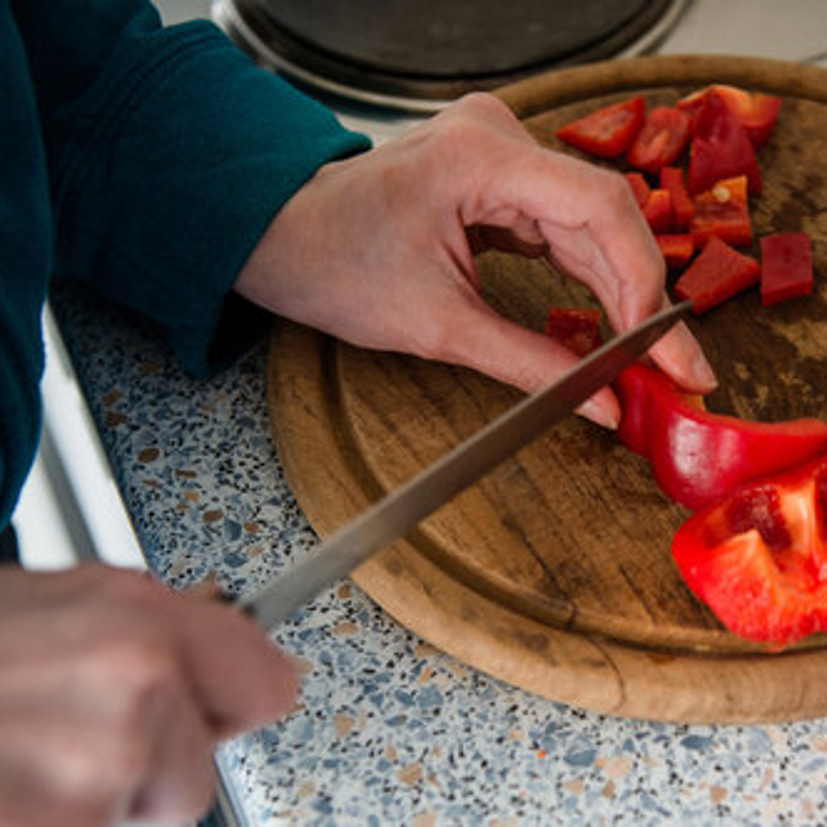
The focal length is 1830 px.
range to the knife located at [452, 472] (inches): 20.5
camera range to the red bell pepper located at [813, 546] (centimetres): 56.7
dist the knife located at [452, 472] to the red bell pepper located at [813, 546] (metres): 0.120
